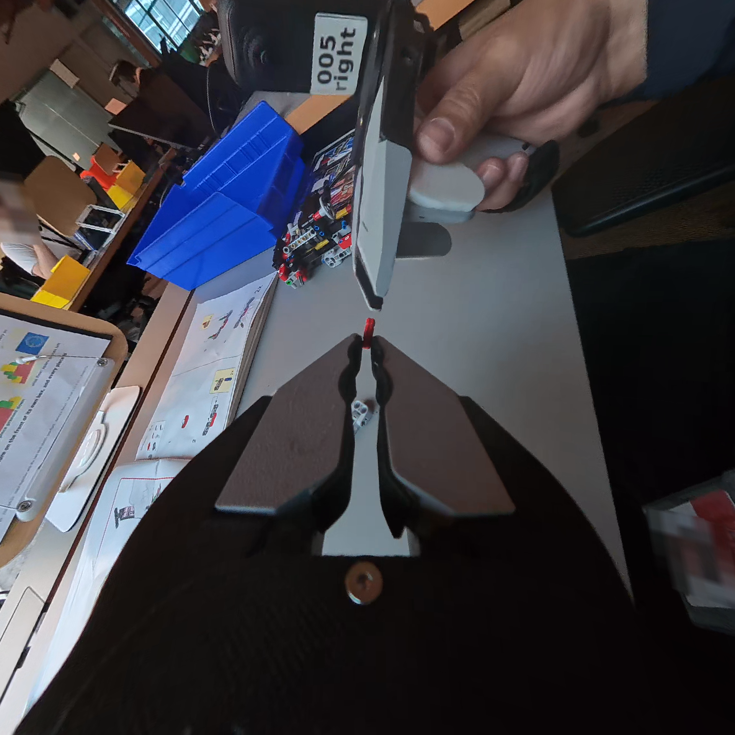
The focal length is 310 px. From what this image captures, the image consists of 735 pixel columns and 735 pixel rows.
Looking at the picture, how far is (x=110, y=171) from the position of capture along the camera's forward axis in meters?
3.498

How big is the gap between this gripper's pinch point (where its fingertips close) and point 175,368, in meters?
0.429

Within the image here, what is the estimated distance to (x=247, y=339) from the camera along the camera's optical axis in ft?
1.213

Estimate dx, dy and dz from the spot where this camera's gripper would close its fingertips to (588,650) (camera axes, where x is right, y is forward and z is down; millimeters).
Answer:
(31, -109, 55)

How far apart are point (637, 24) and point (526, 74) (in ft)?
0.226

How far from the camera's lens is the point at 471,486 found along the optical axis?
0.227ft

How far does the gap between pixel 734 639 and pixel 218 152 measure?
2.540 feet

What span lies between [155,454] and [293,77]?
0.408 m

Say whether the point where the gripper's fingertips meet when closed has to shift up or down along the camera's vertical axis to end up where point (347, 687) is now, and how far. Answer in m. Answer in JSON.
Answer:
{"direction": "down", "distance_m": 0.056}

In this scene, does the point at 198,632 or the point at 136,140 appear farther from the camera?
the point at 136,140

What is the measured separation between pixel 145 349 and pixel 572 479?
70.6 cm

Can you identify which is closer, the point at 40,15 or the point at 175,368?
the point at 175,368

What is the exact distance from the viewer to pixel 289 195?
0.482 metres

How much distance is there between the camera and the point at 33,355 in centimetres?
41.6

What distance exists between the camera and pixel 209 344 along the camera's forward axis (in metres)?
0.431

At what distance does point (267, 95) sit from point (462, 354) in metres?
0.747

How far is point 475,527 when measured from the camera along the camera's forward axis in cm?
6.2

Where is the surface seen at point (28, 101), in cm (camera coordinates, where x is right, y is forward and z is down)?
(-517.5, 470.8, -405.9)

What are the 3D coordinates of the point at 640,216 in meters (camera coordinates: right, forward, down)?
(0.195, 0.221, -0.108)

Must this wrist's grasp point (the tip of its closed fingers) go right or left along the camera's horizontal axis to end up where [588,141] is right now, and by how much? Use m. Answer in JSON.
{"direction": "right", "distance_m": 0.726}

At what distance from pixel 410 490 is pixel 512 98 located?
0.663ft

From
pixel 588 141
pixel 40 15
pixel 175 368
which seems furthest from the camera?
pixel 40 15

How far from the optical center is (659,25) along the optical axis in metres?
0.161

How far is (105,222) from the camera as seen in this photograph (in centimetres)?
164.9

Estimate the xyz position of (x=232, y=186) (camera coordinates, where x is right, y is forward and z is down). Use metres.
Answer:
(-0.261, 0.596, -0.350)

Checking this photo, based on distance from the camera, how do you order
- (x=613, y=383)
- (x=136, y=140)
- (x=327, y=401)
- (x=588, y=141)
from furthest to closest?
(x=136, y=140) → (x=588, y=141) → (x=613, y=383) → (x=327, y=401)

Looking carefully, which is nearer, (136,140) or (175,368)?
(175,368)
